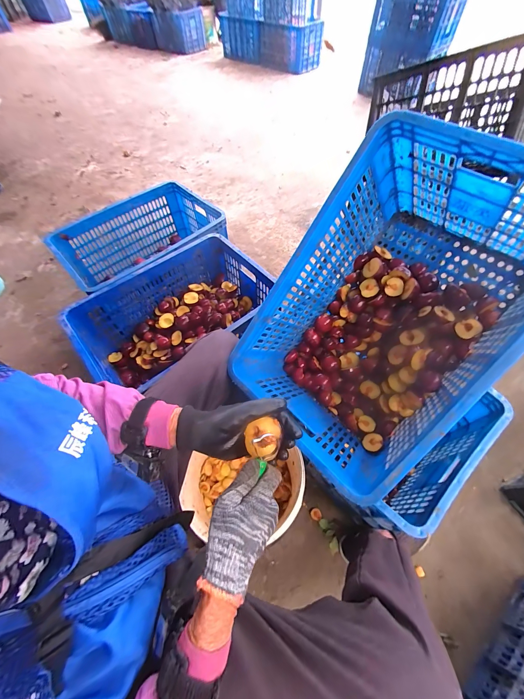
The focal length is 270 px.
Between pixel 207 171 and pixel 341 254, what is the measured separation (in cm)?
162.0

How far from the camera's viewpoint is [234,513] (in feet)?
0.970

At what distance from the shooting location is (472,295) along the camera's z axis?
594mm

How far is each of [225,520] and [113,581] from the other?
0.478 feet

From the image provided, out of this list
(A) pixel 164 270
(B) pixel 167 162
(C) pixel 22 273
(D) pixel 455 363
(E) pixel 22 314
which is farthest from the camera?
(B) pixel 167 162

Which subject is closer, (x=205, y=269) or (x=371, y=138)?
(x=371, y=138)

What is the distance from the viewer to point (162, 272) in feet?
2.876

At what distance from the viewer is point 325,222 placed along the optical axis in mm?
493

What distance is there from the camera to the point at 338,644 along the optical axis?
324 millimetres

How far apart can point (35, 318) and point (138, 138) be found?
67.66 inches

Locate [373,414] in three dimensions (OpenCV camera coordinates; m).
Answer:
(0.271, 0.159, 0.661)

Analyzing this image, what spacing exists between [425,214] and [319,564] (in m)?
0.890

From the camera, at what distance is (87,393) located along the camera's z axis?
0.358 m

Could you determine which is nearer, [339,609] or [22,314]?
[339,609]

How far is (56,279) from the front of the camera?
128.1 centimetres

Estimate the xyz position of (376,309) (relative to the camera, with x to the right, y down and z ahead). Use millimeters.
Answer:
(276, -97, 655)

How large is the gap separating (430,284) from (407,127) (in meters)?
0.316

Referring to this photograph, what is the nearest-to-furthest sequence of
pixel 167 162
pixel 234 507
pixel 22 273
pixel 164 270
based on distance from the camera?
pixel 234 507 → pixel 164 270 → pixel 22 273 → pixel 167 162

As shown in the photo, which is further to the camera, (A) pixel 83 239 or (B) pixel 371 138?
(A) pixel 83 239

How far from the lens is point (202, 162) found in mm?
1770

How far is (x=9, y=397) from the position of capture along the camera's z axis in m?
0.258

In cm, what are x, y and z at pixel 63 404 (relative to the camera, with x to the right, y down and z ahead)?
(-21.5, 5.9, 29.4)

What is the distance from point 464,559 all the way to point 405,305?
681 mm
